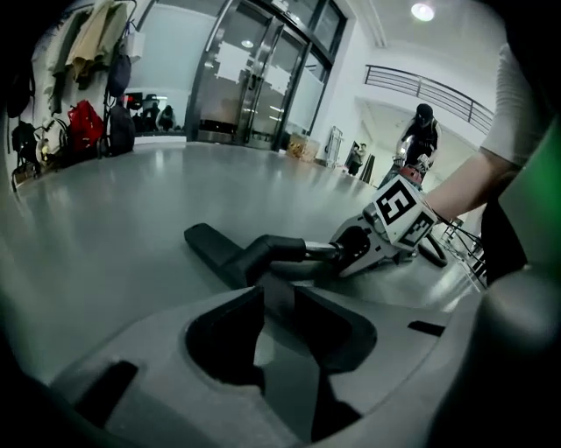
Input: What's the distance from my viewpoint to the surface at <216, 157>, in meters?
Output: 0.90 meters.
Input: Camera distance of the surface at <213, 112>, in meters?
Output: 1.39 meters.
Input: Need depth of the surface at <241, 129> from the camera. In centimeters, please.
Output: 183 centimeters.
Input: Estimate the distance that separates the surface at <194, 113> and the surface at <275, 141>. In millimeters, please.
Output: 1579 millimeters.
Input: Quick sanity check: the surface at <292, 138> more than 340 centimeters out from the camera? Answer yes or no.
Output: No.
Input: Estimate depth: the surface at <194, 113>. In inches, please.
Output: 48 inches.
